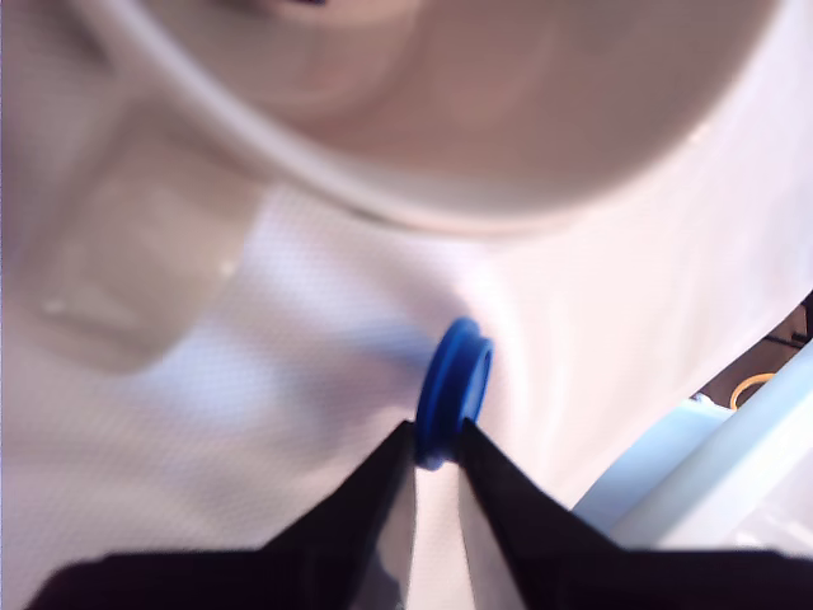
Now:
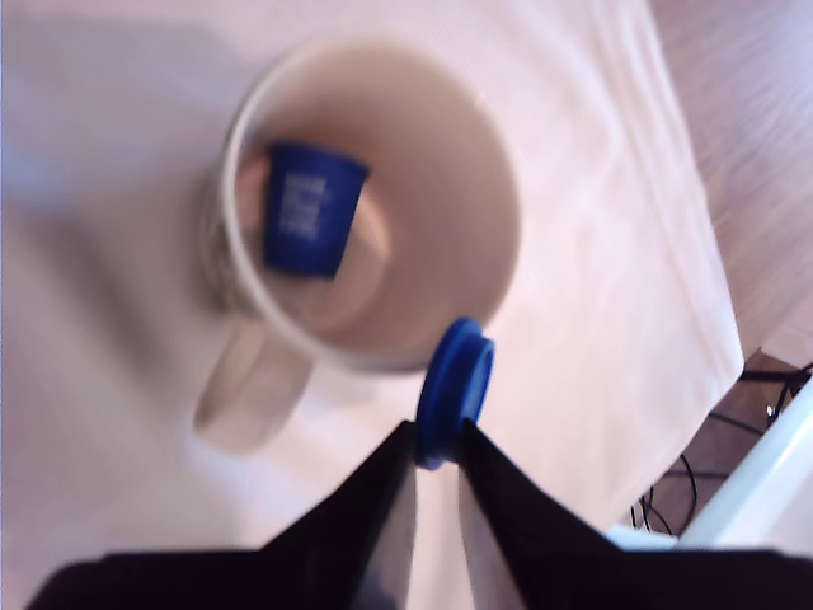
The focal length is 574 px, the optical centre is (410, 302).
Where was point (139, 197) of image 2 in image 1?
out of view
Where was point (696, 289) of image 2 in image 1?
out of view
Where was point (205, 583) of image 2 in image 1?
on the gripper
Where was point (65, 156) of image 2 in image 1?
out of view
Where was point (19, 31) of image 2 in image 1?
out of view
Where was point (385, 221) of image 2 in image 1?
out of view
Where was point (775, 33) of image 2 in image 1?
out of view
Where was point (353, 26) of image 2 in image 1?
out of view
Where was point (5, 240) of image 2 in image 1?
out of view
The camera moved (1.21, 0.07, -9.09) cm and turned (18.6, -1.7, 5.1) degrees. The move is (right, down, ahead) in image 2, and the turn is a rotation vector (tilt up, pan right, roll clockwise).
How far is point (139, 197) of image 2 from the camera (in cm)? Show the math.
In image 1: out of view, so can't triangulate
Estimated depth ≈ 21.9 cm
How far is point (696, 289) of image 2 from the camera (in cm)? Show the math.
In image 1: out of view, so can't triangulate
Estimated depth ≈ 37.3 cm
